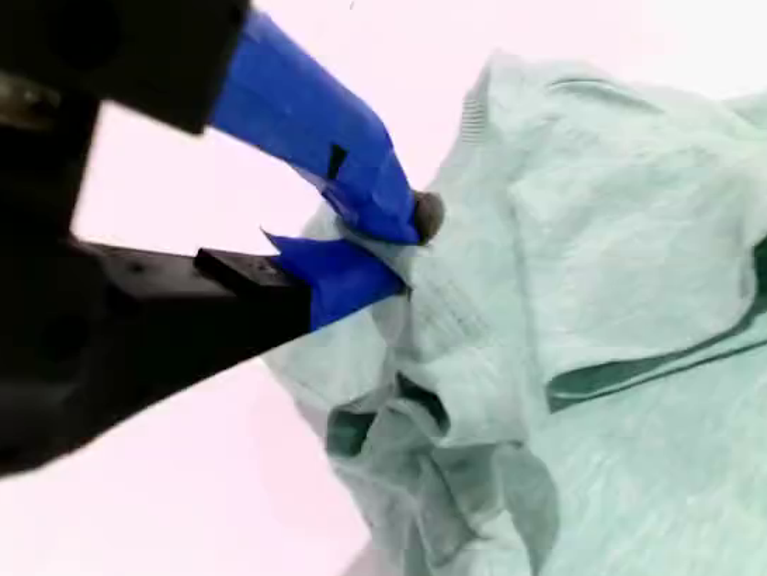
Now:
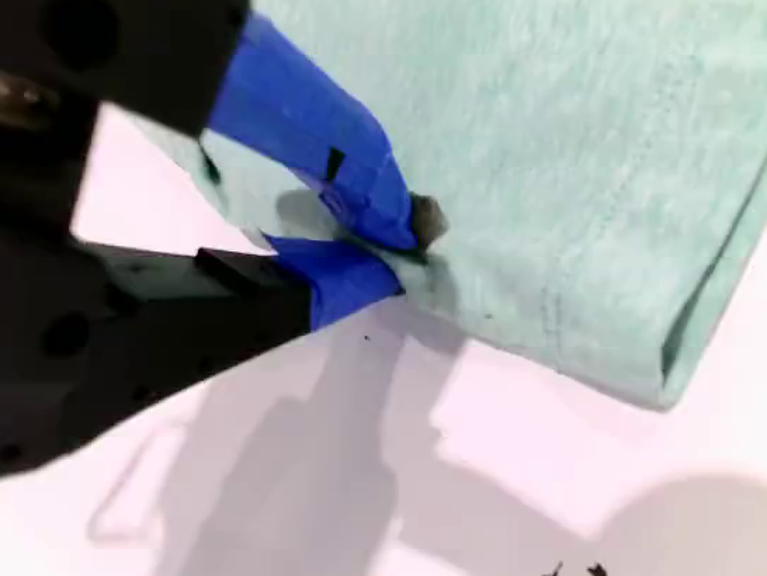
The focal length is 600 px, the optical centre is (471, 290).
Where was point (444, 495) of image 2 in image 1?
out of view
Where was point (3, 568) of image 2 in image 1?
out of view
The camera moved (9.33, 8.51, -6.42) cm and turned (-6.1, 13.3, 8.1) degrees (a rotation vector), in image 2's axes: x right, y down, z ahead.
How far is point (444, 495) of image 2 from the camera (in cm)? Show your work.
Same point in image 1: out of view, so can't triangulate
Depth ≈ 11.0 cm
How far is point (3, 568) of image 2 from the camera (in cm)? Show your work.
Same point in image 1: out of view, so can't triangulate
Depth ≈ 16.4 cm
